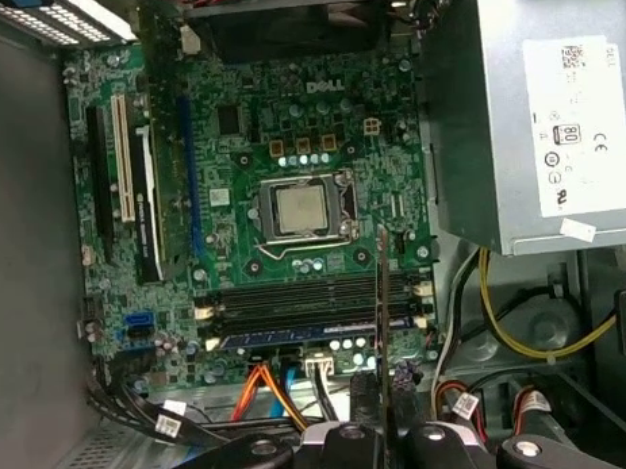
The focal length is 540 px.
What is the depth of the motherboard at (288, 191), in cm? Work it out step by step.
Real span ≈ 24.3 cm
Edges: (79, 207), (425, 181)
Span in the image = sqrt((425 - 79)^2 + (207 - 181)^2) = 347 px
Depth = focal length * real span / span in the image = 540 * 24.3 / 347 = 37.8 cm
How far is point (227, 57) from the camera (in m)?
0.304
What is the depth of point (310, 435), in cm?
11.9
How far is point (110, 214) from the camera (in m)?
0.369
